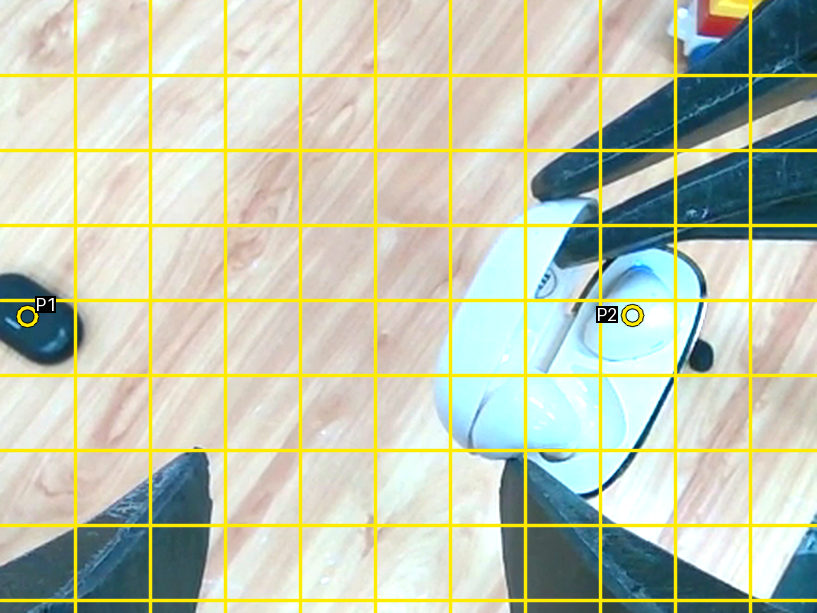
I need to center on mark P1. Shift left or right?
left

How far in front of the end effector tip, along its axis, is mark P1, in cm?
22.9

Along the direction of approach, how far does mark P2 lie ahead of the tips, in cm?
2.0

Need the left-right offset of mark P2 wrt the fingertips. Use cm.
right: 5.1

